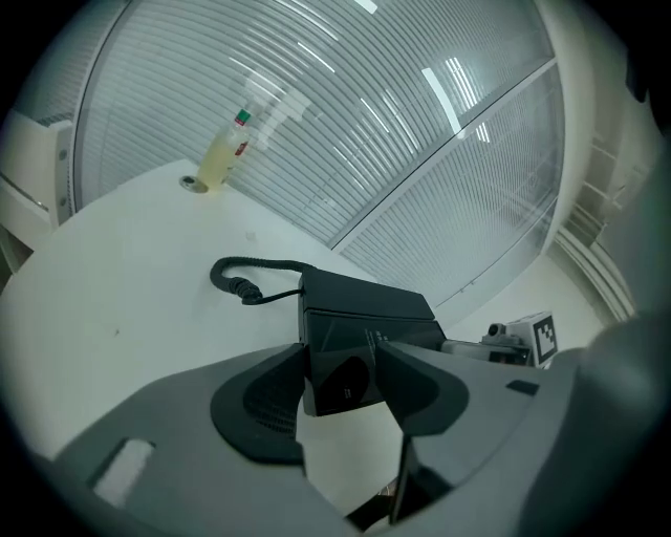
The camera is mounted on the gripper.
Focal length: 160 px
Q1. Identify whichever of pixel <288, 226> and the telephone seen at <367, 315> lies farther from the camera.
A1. Comparing pixel <288, 226> with the telephone seen at <367, 315>, the object at greater depth is pixel <288, 226>.

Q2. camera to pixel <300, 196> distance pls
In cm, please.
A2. Looking through the camera, pixel <300, 196> is about 44.7 cm away.

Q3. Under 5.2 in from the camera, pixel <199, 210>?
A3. nope

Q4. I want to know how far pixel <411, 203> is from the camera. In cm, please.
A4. In this image, the depth of pixel <411, 203> is roughly 52.4 cm.

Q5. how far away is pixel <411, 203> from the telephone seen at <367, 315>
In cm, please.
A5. The telephone seen at <367, 315> and pixel <411, 203> sit about 54.6 cm from each other.

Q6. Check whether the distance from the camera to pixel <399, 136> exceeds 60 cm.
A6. nope

